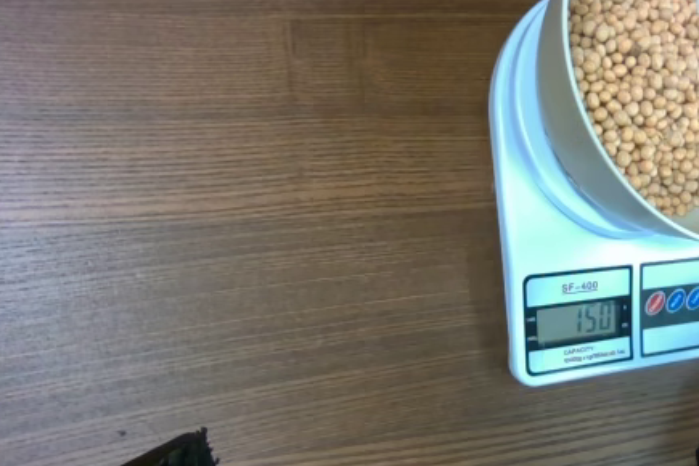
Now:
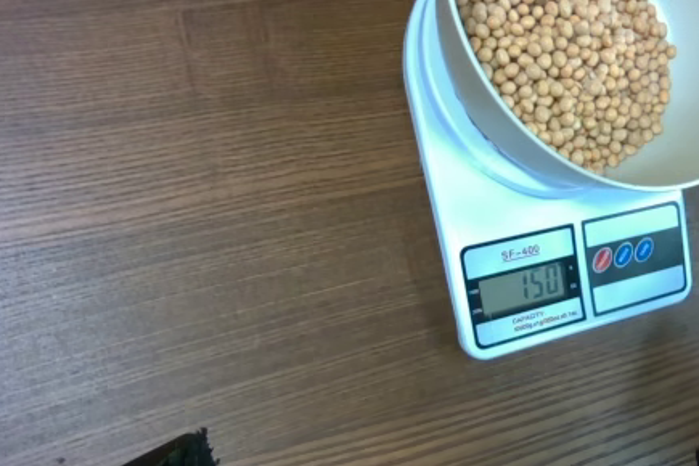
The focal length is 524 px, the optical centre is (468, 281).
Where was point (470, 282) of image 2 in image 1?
[528, 309]
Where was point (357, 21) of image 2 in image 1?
[450, 48]
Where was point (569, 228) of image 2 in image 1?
[628, 269]
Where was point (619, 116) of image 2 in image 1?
[693, 168]
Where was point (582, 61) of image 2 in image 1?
[666, 113]
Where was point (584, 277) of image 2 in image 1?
[636, 317]
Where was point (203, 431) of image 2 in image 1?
[257, 422]
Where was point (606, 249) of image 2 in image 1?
[660, 293]
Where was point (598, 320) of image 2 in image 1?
[644, 361]
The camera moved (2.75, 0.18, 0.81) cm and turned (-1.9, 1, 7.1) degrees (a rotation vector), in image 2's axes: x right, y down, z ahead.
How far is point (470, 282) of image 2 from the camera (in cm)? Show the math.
In image 1: (528, 309)
Lens distortion: small
Without the rotation = (528, 309) rotated by (1.9, -1, -7.1) degrees = (521, 285)
Disparity in x = 521 − 470 = 51 px
Pixels from centre = 521 − 468 = 53 px
Depth = (focal length × move right − pixels from centre × move ahead) / disparity = (524 × 2.75 − 53 × 0.81) / 51 = (1441 − 42.93) / 51 = 1398.07 / 51 = 27.4 cm
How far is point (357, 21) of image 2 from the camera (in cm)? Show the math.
In image 1: (450, 48)
Lens distortion: small
Without the rotation = (450, 48) rotated by (1.9, -1, -7.1) degrees = (410, 31)
Disparity in x = 410 − 357 = 53 px
Pixels from centre = 410 − 468 = -58 px
Depth = (focal length × move right − pixels from centre × move ahead) / disparity = (524 × 2.75 − (-58) × 0.81) / 53 = (1441 − (-46.98)) / 53 = 1487.98 / 53 = 28.1 cm
